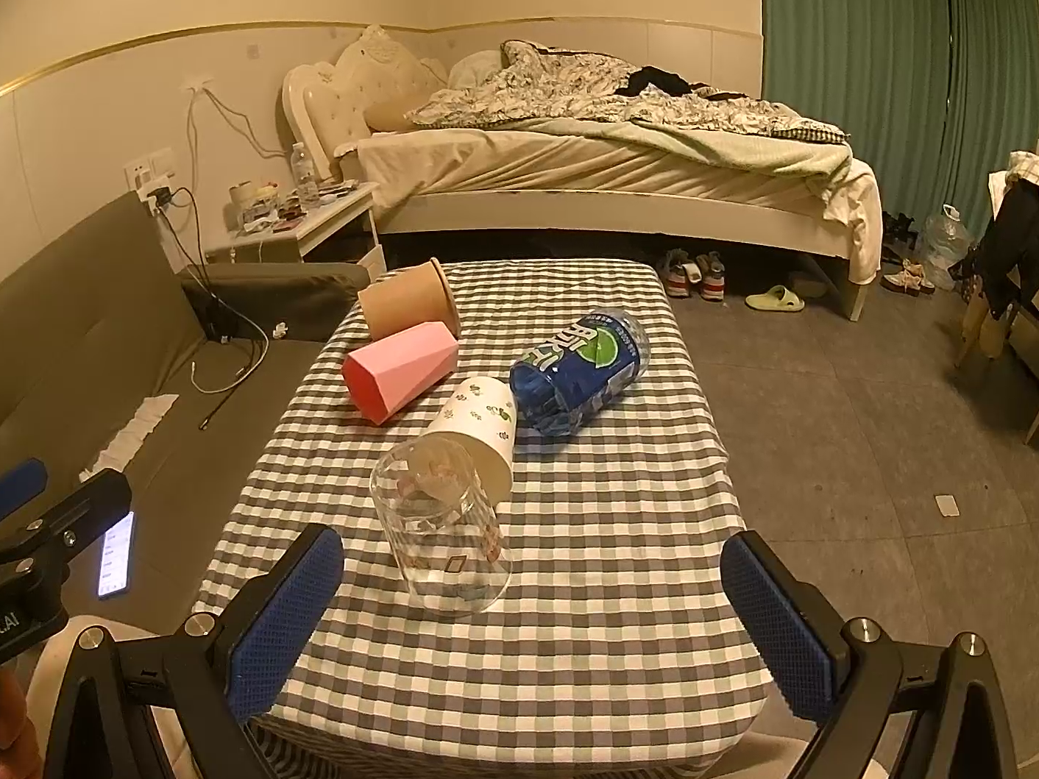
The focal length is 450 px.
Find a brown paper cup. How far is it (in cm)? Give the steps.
Location: (408, 299)
Opposite edges: (365, 318), (452, 295)
Size in the image = √((452 - 365)² + (318 - 295)²) = 90 px
Physical size ≈ 8.7 cm
Distance = focal length · physical size / size in the image = 450 · 8.7 / 90 = 43.5 cm
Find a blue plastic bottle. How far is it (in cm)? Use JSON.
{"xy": [580, 372], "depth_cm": 33.6}
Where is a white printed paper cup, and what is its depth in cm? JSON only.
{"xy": [478, 427], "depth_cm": 28.8}
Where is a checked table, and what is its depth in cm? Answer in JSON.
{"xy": [572, 626], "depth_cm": 24.4}
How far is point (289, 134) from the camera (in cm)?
129.3
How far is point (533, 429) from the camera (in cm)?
37.2
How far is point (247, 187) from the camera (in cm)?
105.1
